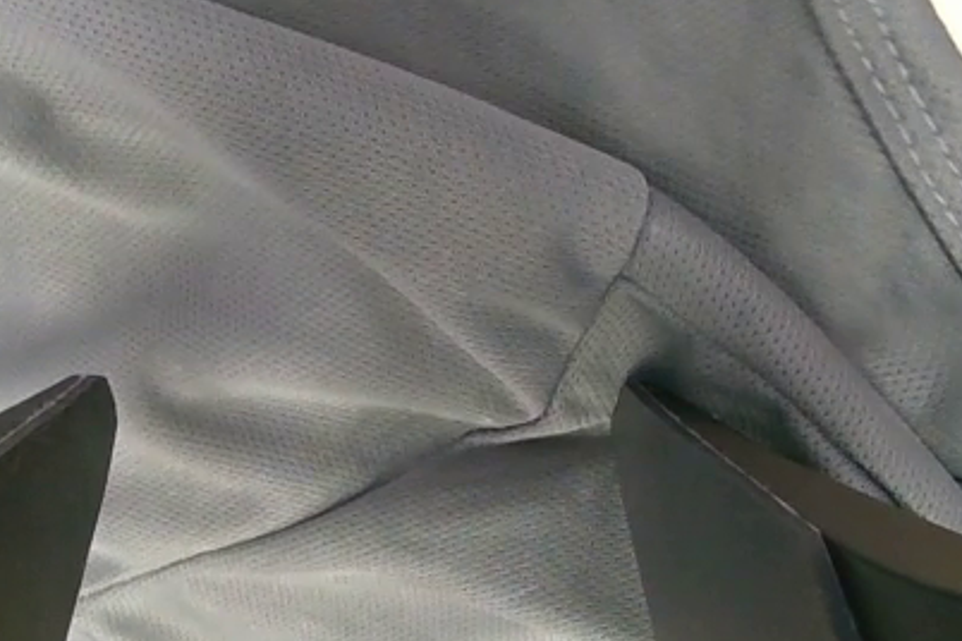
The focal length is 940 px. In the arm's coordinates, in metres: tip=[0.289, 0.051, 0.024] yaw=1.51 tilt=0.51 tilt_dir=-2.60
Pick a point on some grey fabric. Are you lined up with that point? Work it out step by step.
Grey fabric: at (379, 89)
Going straight down, the gripper lands at: (357, 402)
Offset right in the image ≈ 0.002 m
Offset up in the image ≈ 0.050 m
Image right, in the arm's axes = (cos(yaw), sin(yaw)) = (cos(1.51), sin(1.51)) = (0.061, 0.998)
Image up, in the arm's axes = (-sin(yaw), cos(yaw)) = (-0.998, 0.061)
Move = offset right × image right + offset up × image up = 0.002 × (0.061, 0.998) + 0.050 × (-0.998, 0.061) = (-0.050, 0.005) m
New position = tip + move = (0.289, 0.051) + (-0.050, 0.005) = (0.239, 0.056) m
Distance to move = √((-0.050)² + 0.005²) = 0.050 m
Lined up (within 0.02 m)? 0.050 ≥ 0.02, so no
